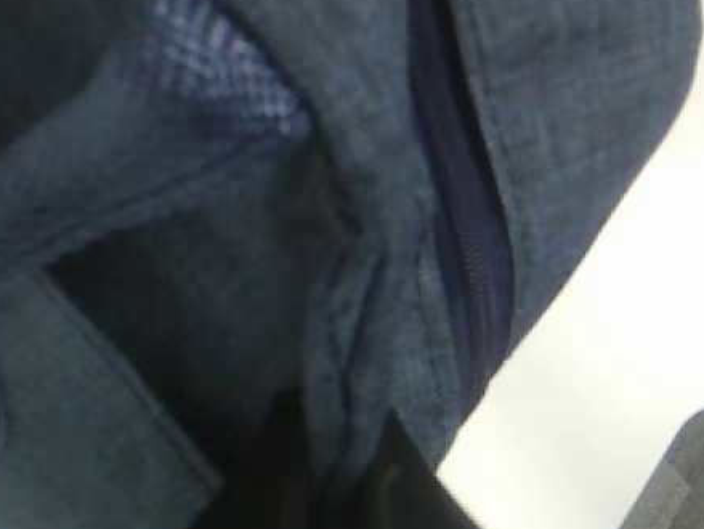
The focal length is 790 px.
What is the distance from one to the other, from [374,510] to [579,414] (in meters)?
0.23

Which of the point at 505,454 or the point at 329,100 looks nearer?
the point at 329,100

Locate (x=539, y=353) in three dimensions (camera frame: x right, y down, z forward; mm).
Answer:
(71, 34, 304)

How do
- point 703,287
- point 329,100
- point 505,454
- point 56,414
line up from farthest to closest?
1. point 703,287
2. point 505,454
3. point 56,414
4. point 329,100

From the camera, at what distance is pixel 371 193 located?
0.312 feet

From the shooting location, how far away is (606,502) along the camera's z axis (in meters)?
0.29

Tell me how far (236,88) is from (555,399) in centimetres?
23.9

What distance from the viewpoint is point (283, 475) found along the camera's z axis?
0.305ft

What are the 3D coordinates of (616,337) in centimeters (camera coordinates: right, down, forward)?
(10.6, 2.9, 32.3)

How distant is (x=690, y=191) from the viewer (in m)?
0.37

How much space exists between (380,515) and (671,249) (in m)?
0.30

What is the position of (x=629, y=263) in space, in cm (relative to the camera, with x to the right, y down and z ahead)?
(11.7, 0.0, 34.0)

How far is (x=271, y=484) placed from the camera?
90 millimetres

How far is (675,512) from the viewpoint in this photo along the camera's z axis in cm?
135.3

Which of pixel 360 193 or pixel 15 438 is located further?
pixel 15 438

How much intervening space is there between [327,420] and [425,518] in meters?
0.02

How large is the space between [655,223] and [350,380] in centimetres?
28.9

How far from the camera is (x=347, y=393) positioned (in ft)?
0.34

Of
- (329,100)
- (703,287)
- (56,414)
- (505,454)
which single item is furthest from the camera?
(703,287)

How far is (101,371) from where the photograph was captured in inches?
5.12

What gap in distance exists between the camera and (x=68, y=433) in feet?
0.47

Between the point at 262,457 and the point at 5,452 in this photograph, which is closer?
the point at 262,457
